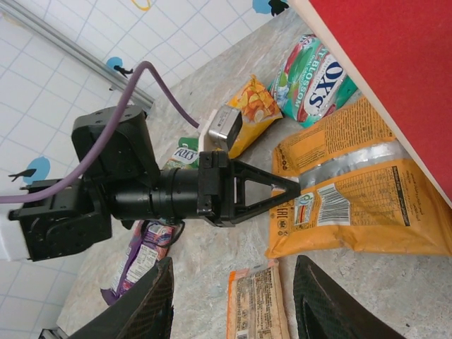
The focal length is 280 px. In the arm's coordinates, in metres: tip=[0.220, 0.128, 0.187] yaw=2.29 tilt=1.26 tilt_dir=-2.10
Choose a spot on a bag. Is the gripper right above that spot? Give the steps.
Bag: at (368, 199)
Where the gripper would land: (408, 332)
Error right in the picture ≈ 0.011 m (measured in the arm's xy plane; from this camera angle, the point appears left of the landing spot)
Error up in the picture ≈ 0.096 m
Picture right, in the arm's axes = (cos(yaw), sin(yaw)) = (cos(2.29), sin(2.29)) = (-0.659, 0.752)
Picture up, in the arm's axes = (-sin(yaw), cos(yaw)) = (-0.752, -0.659)
Move = error right × picture right + error up × picture up = 0.011 × (-0.659, 0.752) + 0.096 × (-0.752, -0.659) = (-0.079, -0.055) m
Target = tip + move = (0.220, 0.128) + (-0.079, -0.055) = (0.141, 0.073) m
Length of the move = √((-0.079)² + (-0.055)²) = 0.096 m
Lined up (within 0.02 m)? 0.096 ≥ 0.02, so no
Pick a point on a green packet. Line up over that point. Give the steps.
Green packet: at (184, 158)
Where the gripper would land: (408, 332)
Error right in the picture ≈ -0.269 m
Error up in the picture ≈ 0.306 m
Picture right, in the arm's axes = (cos(yaw), sin(yaw)) = (cos(2.29), sin(2.29)) = (-0.659, 0.752)
Picture up, in the arm's axes = (-sin(yaw), cos(yaw)) = (-0.752, -0.659)
Move = error right × picture right + error up × picture up = -0.269 × (-0.659, 0.752) + 0.306 × (-0.752, -0.659) = (-0.053, -0.404) m
Target = tip + move = (0.220, 0.128) + (-0.053, -0.404) = (0.167, -0.276) m
Length of the move = √((-0.053)² + (-0.404)²) = 0.407 m
Lined up before the move (within 0.02 m)? 0.407 ≥ 0.02, so no
